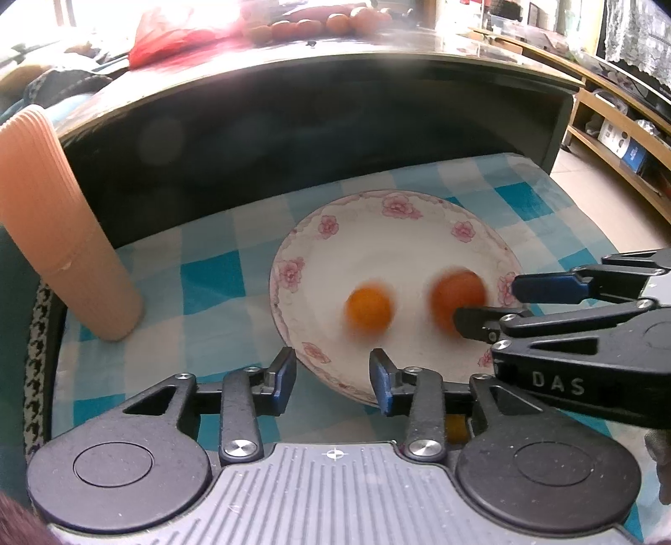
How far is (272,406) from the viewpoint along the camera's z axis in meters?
0.101

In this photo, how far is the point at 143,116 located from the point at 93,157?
5.9 centimetres

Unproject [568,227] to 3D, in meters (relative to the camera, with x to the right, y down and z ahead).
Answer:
(0.257, -0.062, 0.272)

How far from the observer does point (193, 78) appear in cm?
17.9

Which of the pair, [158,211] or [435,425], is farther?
[158,211]

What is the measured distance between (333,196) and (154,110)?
0.185 meters

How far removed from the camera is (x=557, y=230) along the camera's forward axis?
27.0 cm

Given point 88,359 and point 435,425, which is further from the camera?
point 88,359

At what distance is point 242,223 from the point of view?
285mm

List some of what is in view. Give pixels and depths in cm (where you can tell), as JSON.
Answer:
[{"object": "ribbed peach cylinder", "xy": [63, 234]}, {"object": "dark table", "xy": [318, 109], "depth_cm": 23.9}, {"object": "red plastic bag", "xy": [167, 37]}, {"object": "blue-and-white checked cloth", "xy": [209, 276], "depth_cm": 25.1}]

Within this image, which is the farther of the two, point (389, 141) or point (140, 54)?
point (140, 54)

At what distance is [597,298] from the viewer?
0.128 meters

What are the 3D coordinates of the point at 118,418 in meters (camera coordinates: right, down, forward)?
(-0.057, 0.036, 0.063)

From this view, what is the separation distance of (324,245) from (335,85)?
0.448ft

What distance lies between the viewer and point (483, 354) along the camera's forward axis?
7.28 inches

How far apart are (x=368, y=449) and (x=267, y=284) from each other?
0.195 meters

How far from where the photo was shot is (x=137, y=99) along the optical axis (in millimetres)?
169

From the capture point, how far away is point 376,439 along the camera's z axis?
172 millimetres
